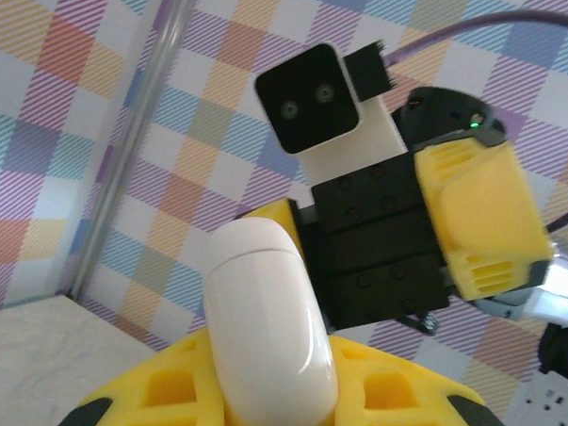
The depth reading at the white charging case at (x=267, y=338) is 0.055 meters.
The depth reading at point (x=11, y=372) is 0.529 meters.
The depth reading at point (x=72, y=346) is 0.644 meters.
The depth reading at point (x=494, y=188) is 0.096 meters.
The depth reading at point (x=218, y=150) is 0.800 meters.
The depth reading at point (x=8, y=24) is 0.516 meters.
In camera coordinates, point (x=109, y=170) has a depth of 0.820 meters.
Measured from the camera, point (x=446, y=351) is 0.691 meters away.
